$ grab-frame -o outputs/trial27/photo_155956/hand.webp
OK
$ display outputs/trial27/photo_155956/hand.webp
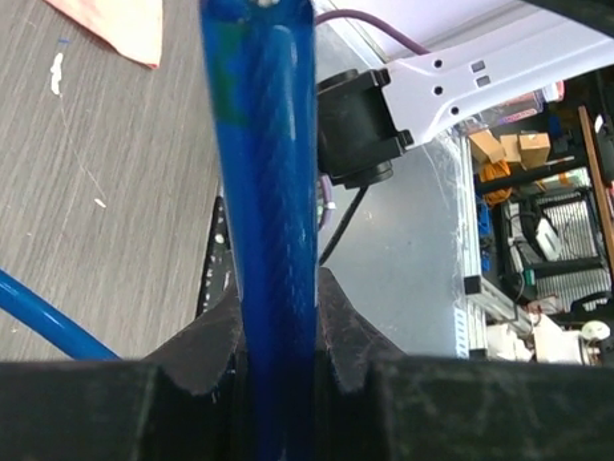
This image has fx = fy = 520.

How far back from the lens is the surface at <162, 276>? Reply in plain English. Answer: The range from the camera to the surface at <162, 276> is 0.374 m.
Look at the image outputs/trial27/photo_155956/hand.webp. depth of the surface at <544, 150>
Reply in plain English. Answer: Along the camera's viewing axis, the surface at <544, 150> is 4.019 m out.
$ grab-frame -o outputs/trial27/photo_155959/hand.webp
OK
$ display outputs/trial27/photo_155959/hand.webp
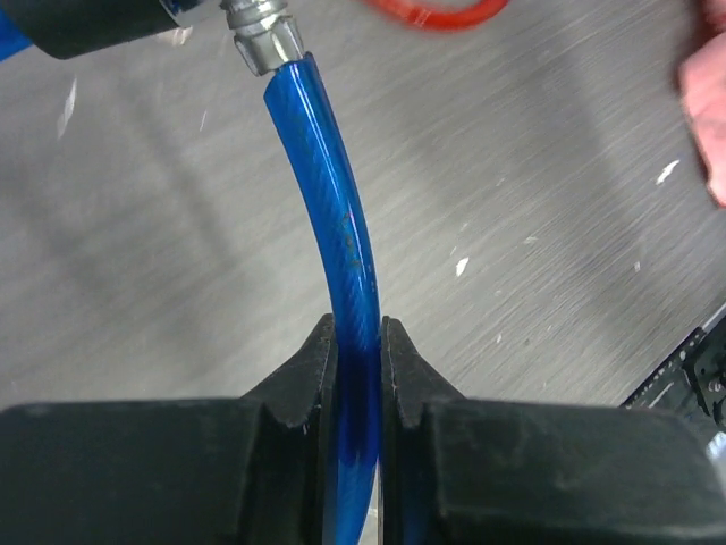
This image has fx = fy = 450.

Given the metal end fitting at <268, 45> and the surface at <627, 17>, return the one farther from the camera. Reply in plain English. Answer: Checking the metal end fitting at <268, 45> against the surface at <627, 17>, the farther from the camera turns out to be the surface at <627, 17>.
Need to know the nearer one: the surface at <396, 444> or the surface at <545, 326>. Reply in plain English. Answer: Of the surface at <396, 444> and the surface at <545, 326>, the camera is closer to the surface at <396, 444>.
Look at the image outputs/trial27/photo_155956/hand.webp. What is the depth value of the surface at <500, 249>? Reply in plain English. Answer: Measured from the camera, the surface at <500, 249> is 3.783 m away.
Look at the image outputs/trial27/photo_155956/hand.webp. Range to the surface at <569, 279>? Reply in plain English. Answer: From the lens, the surface at <569, 279> is about 3.835 m away.
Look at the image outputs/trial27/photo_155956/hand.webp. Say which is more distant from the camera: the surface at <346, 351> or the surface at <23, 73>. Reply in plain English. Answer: Between the surface at <346, 351> and the surface at <23, 73>, the greater distance from the camera belongs to the surface at <23, 73>.
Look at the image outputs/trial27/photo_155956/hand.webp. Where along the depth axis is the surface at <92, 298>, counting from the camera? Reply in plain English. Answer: The surface at <92, 298> lies at roughly 0.326 m from the camera.
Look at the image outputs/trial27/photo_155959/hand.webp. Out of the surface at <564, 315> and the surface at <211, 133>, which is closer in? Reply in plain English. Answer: The surface at <564, 315> and the surface at <211, 133> differ in depth, and the closer of them is the surface at <211, 133>.
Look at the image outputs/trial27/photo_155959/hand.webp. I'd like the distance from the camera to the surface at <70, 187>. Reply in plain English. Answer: The estimated depth of the surface at <70, 187> from the camera is 0.213 m.
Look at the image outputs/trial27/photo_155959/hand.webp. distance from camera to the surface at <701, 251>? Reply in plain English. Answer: The picture puts the surface at <701, 251> at a depth of 0.417 m.
